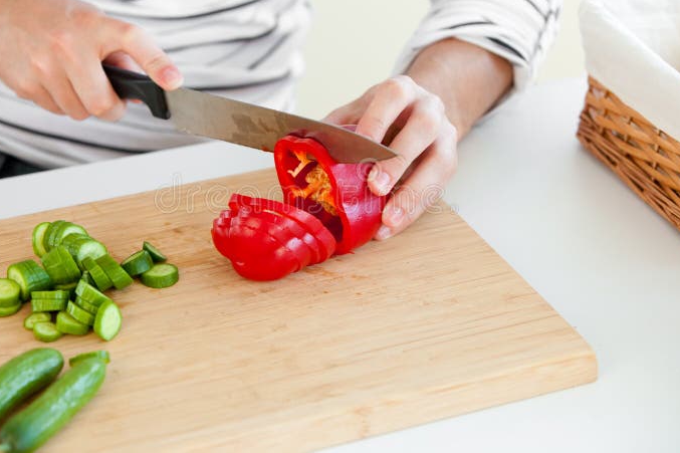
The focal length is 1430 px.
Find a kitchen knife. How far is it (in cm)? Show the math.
Location: (239, 119)
Edge pixels: (110, 82), (394, 155)
Apparent size = √((394 - 110)² + (155 - 82)²) = 293 px
Physical size ≈ 25.8 cm
Depth = focal length × physical size / apparent size = 1430 × 25.8 / 293 = 125.9 cm
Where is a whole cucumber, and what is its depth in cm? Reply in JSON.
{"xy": [0, 395], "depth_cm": 103.9}
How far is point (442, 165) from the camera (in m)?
1.286
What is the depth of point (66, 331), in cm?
113.9
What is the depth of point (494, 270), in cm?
119.5
